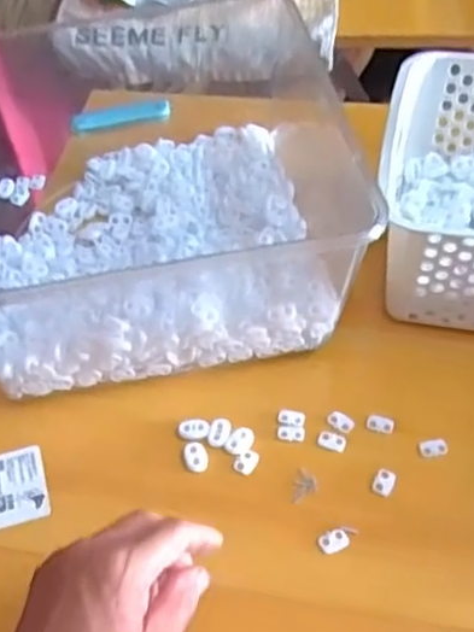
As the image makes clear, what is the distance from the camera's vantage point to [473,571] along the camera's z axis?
0.47 meters

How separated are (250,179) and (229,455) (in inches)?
10.13

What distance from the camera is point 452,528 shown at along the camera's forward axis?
19.26 inches

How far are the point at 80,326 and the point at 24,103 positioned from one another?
2.238 feet

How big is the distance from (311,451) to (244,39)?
54.0cm

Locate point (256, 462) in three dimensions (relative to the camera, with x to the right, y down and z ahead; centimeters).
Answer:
(1.4, 10.4, 52.6)

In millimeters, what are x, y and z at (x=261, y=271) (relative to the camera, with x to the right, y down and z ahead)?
(18, -33, 580)

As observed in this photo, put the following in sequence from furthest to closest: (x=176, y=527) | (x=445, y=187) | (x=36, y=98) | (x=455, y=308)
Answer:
(x=36, y=98), (x=445, y=187), (x=455, y=308), (x=176, y=527)

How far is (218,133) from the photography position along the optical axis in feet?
2.37

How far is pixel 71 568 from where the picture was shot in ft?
1.23

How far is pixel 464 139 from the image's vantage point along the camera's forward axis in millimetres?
675

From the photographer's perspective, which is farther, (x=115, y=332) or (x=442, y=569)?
(x=115, y=332)

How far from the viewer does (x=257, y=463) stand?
525mm

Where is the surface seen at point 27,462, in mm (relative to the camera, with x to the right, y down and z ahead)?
(-153, 107, 532)

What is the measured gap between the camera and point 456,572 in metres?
0.47

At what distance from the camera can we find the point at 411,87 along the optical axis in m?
0.65

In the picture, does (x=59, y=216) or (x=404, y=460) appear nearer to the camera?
(x=404, y=460)

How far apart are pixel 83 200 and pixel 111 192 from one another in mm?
27

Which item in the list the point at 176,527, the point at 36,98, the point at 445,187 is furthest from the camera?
the point at 36,98

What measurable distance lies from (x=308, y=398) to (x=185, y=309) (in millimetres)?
117

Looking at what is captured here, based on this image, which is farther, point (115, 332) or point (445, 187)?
point (445, 187)

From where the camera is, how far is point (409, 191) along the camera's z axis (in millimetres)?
658

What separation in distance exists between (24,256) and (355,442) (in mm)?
310
